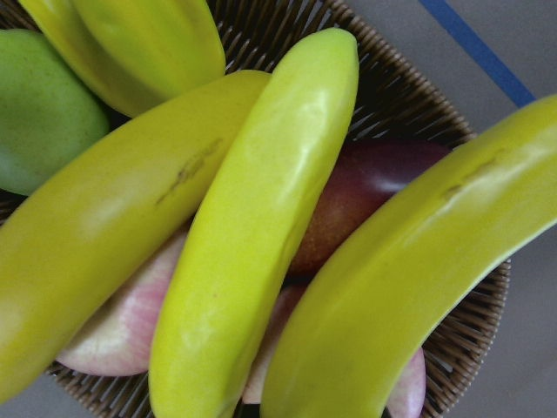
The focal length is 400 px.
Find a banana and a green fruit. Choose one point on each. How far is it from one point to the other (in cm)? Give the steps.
Banana: pixel (420, 252), depth ≈ 10.0 cm
Green fruit: pixel (53, 117), depth ≈ 17.2 cm
Gap in the image plane ≈ 14.1 cm
Depth gap = 17.2 − 10.0 = 7.2 cm
Straight-line distance = √(gap in the image plane² + depth gap²) = √(14.1² + 7.2²) = 15.8 cm
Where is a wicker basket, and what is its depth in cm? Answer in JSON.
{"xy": [399, 104], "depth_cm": 20.0}
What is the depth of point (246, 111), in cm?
15.6
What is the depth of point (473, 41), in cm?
22.5
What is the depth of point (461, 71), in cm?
22.7
